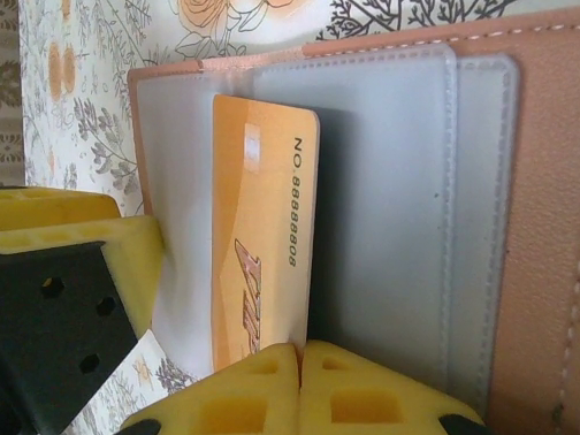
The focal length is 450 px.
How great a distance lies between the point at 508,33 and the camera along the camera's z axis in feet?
0.192

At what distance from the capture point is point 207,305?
0.139m

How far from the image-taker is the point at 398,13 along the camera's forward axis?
7.9 centimetres

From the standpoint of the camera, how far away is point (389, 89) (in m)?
0.075

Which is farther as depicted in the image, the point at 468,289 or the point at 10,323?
the point at 10,323

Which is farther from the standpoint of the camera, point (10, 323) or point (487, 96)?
point (10, 323)

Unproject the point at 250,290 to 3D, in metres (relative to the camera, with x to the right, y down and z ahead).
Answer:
(-0.009, 0.017, 0.106)

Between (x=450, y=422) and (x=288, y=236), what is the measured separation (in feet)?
0.141

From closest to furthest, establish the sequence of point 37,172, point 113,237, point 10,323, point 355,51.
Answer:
1. point 355,51
2. point 10,323
3. point 113,237
4. point 37,172

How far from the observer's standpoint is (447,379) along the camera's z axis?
0.076m

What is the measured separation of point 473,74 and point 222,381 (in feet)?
0.202

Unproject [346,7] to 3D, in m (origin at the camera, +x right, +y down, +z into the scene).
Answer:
(0.012, -0.043, 0.089)

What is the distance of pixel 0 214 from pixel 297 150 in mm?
134

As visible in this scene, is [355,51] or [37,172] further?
[37,172]

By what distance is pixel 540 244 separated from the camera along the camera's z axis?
0.061 meters

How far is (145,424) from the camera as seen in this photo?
6.4 cm

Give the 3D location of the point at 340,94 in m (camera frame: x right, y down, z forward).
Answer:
(0.009, -0.023, 0.084)

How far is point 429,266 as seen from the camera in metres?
0.075

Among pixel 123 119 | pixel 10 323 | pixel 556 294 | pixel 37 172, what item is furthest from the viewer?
pixel 37 172

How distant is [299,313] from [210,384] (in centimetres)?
2.3

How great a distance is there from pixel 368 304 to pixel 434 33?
4.9 centimetres

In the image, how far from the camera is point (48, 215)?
175 millimetres

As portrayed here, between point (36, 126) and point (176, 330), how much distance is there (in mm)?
289
